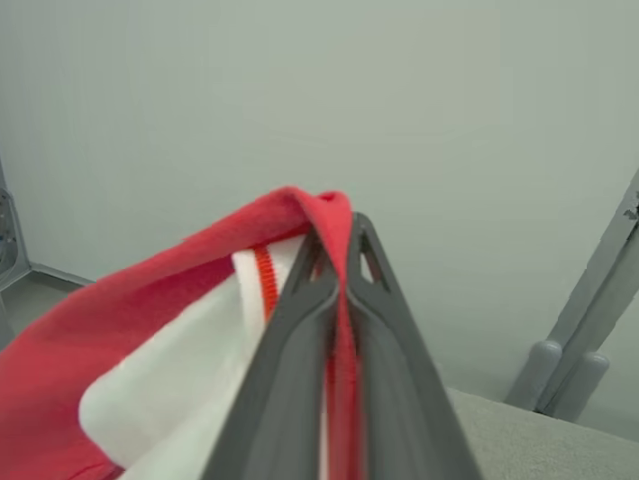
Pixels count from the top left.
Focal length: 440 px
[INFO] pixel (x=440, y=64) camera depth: 504 millimetres
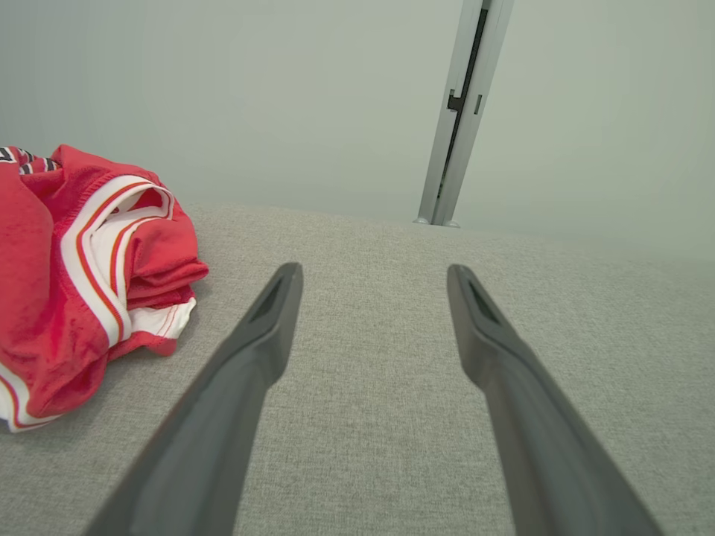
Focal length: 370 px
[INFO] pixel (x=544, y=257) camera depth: 421 millimetres
